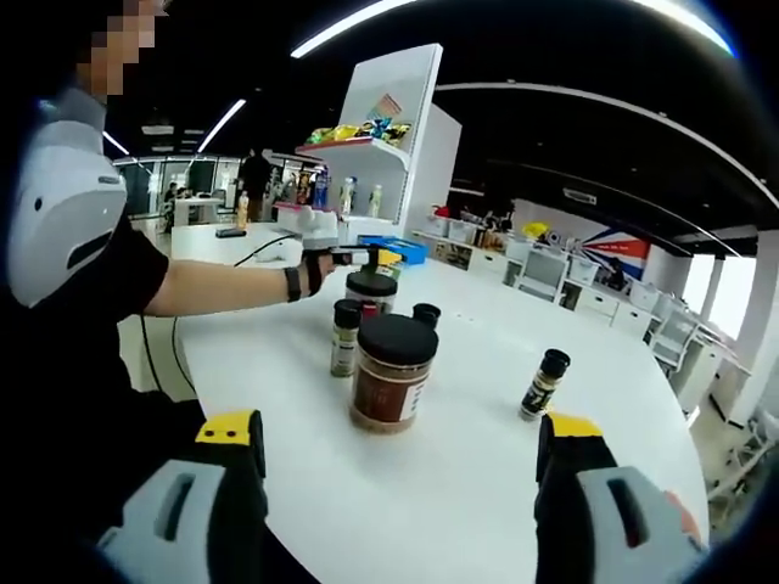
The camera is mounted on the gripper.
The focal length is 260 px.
> Estimate the black lid at pixel (396,340)'s real width, not how big it looks in the image.
About 7.9 cm.
> Q: distance between the small spice bottle at pixel (555,364) and the black lid at pixel (396,340)?
About 21.8 cm.
> The black lid at pixel (396,340) is how far from the camera?
About 24.8 cm.
